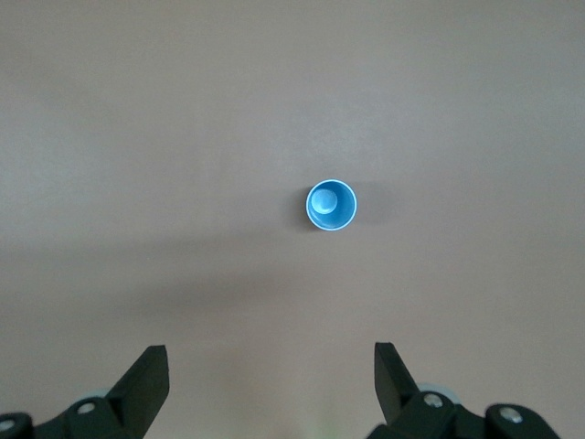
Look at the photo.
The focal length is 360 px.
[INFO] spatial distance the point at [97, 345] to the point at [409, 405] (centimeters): 73.6
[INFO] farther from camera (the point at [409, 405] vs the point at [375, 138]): point at [375, 138]
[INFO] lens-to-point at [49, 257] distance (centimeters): 65.9
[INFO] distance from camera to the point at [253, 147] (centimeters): 64.0
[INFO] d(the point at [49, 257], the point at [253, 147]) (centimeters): 43.6
